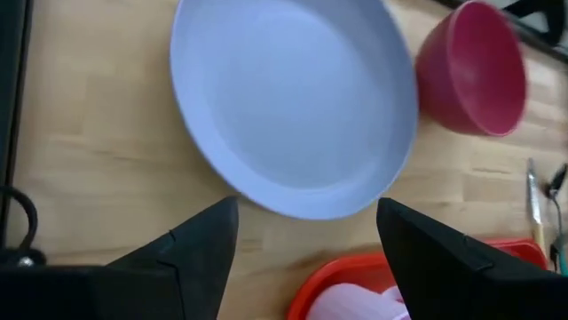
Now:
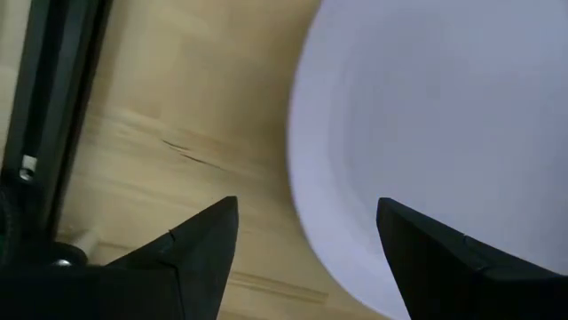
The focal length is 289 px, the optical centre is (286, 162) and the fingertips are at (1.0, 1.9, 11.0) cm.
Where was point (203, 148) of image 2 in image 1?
[123, 150]
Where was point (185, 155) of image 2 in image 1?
[111, 157]
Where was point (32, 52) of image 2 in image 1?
out of view
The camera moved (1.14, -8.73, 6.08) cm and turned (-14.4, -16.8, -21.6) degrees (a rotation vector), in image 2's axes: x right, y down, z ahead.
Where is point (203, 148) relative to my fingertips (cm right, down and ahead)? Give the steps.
Same point in image 1: (123, 150)
Lens distortion: small
Corrected for the turn = (123, 150) rotated by (14.4, 16.8, 21.6) degrees = (241, 39)
Disparity in y = 39 − 148 = -109 px
Pixels from centre = 39 − 162 = -123 px
Depth = (focal length × move down − pixels from centre × move ahead) ÷ disparity = (289 × (-8.73) − (-123) × 6.08) ÷ (-109) = (-2522.97 − (-747.84)) ÷ (-109) = -1775.13 ÷ (-109) = 16.3 cm
Right of the camera = (x − centre x) × depth ÷ focal length = (203 − 286) × 16.3 ÷ 289 = -4.7 cm
Down from the camera = (y − centre y) × depth ÷ focal length = (148 − 162) × 16.3 ÷ 289 = -0.8 cm
Offset = (right, down, depth) − fingertips = (-4.7, -0.8, 16.3) − (1.0, 1.9, 11.0) = (-5.7, -2.7, 5.3) cm
If I closed now, would that point be between the fingertips? no
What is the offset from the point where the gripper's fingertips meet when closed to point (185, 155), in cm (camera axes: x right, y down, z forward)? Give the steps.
Same point in image 1: (111, 157)
Lens distortion: small
Corrected for the turn = (111, 157) rotated by (14.4, 16.8, 21.6) degrees = (230, 42)
Disparity in y = 42 − 155 = -113 px
Pixels from centre = 42 − 162 = -120 px
Depth = (focal length × move down − pixels from centre × move ahead) ÷ disparity = (289 × (-8.73) − (-120) × 6.08) ÷ (-113) = (-2522.97 − (-729.6)) ÷ (-113) = -1793.37 ÷ (-113) = 15.9 cm
Right of the camera = (x − centre x) × depth ÷ focal length = (185 − 286) × 15.9 ÷ 289 = -5.6 cm
Down from the camera = (y − centre y) × depth ÷ focal length = (155 − 162) × 15.9 ÷ 289 = -0.4 cm
Offset = (right, down, depth) − fingertips = (-5.6, -0.4, 15.9) − (1.0, 1.9, 11.0) = (-6.6, -2.3, 4.9) cm
If I closed now, would that point be between the fingertips? no
